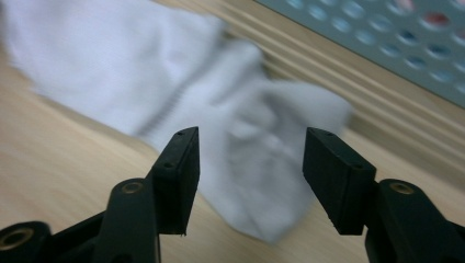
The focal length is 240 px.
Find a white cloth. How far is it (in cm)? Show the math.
Position in the image: (133, 59)
Edge pixels: (135, 136), (212, 16)
Span in the image = √((212 − 135)² + (136 − 16)²) = 143 px
Real span ≈ 9.7 cm
Depth = focal length × real span / span in the image = 240 × 9.7 / 143 = 16.3 cm
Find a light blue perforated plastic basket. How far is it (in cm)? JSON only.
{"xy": [406, 33], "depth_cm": 11.4}
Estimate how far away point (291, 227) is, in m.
0.150
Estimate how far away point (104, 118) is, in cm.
16.3
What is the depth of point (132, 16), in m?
0.167
